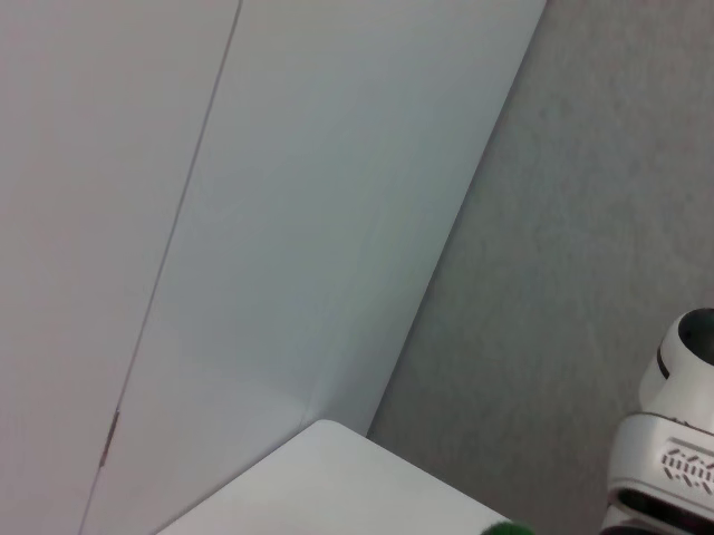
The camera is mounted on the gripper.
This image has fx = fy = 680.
Query: how about the surface at (573, 272), is it farther than 540mm from the camera
A: No B: Yes
Result: B: Yes
Query: If I'm looking through this camera, how far away is the surface at (528, 496)?
A: 1171mm B: 2313mm
Result: A: 1171mm
Query: Which is closer to the camera if you compare the surface at (527, 501) and the surface at (161, 515)?
A: the surface at (161, 515) B: the surface at (527, 501)
Result: A: the surface at (161, 515)
